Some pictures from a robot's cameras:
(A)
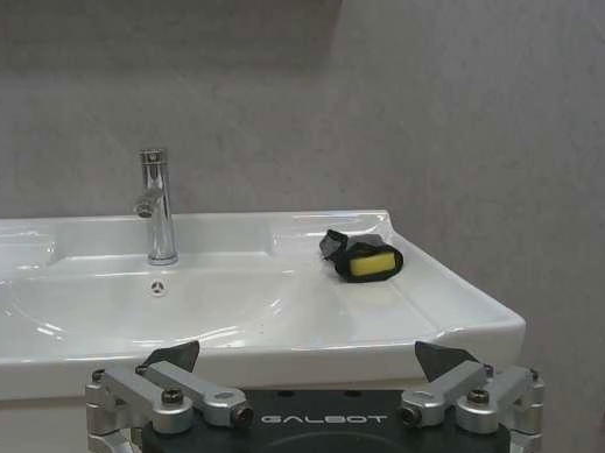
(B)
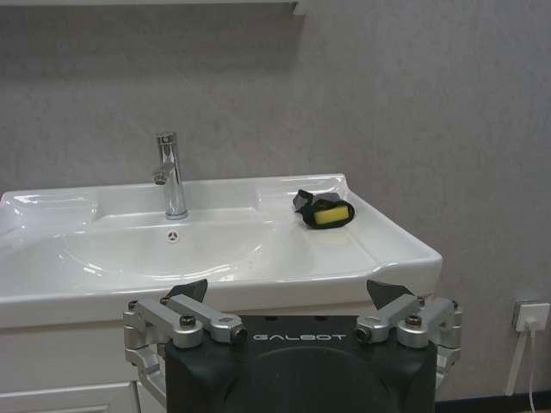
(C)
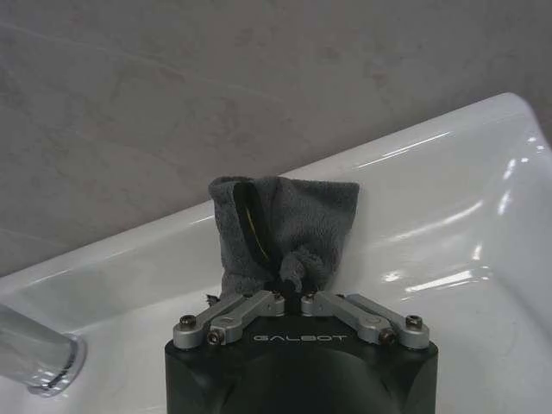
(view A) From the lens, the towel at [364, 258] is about 65.9 centimetres away.
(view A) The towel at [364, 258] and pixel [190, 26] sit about 47.5 centimetres from each other.
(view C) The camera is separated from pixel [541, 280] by 18.8 centimetres.
